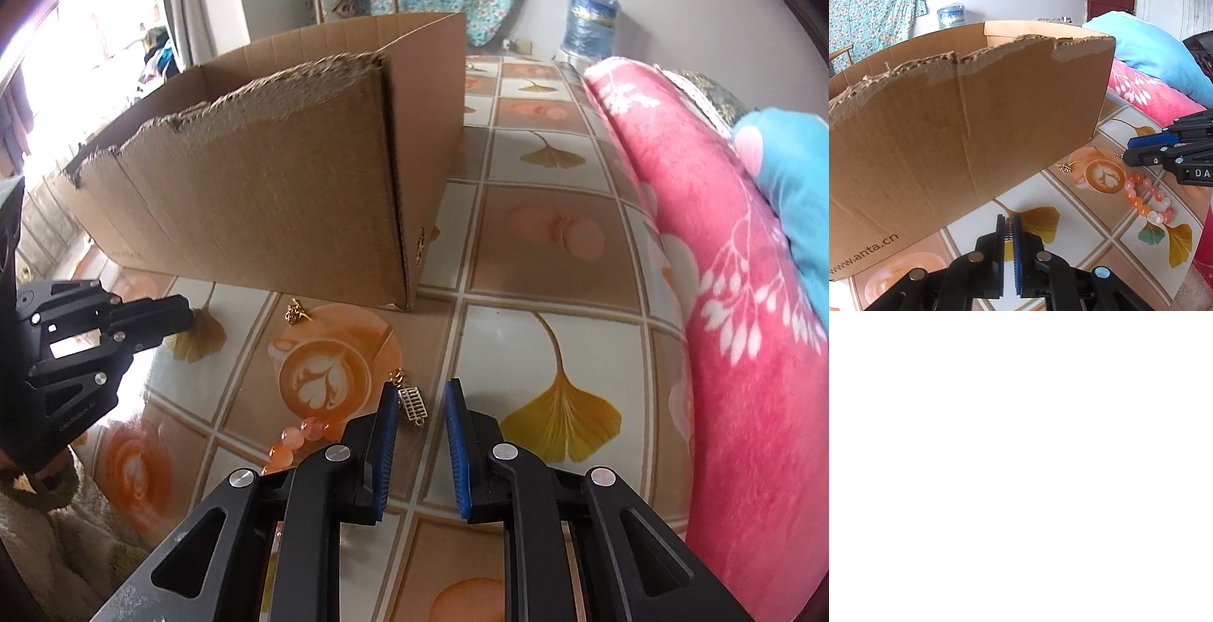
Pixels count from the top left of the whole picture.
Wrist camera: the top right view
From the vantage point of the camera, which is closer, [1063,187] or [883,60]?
[1063,187]

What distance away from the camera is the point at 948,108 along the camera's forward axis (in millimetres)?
72

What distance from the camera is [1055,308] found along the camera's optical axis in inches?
1.71

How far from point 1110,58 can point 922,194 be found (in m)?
0.168

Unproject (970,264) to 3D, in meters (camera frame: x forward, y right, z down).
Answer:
(0.065, -0.020, 0.044)

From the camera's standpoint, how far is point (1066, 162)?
17.0 centimetres

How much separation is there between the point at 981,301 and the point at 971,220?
2.34 inches

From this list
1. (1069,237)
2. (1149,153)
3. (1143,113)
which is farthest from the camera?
(1143,113)

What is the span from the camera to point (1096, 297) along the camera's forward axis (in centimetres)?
4.9

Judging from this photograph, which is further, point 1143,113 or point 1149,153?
point 1143,113

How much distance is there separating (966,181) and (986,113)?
4.4cm

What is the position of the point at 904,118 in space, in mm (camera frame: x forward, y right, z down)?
(61, -44, -16)

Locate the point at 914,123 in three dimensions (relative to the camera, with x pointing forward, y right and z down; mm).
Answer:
(66, -42, -14)

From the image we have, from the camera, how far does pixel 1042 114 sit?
116 millimetres

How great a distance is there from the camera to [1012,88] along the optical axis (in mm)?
89

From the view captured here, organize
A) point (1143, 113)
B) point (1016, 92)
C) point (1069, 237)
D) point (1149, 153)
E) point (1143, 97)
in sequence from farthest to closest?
1. point (1143, 97)
2. point (1143, 113)
3. point (1149, 153)
4. point (1069, 237)
5. point (1016, 92)

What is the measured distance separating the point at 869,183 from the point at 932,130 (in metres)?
0.039

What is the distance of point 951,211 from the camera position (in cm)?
11.5

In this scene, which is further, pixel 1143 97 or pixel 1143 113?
pixel 1143 97

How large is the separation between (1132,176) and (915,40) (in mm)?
308

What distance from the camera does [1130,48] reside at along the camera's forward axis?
337 mm

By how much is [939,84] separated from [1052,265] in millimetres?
85

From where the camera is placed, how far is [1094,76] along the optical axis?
128 mm
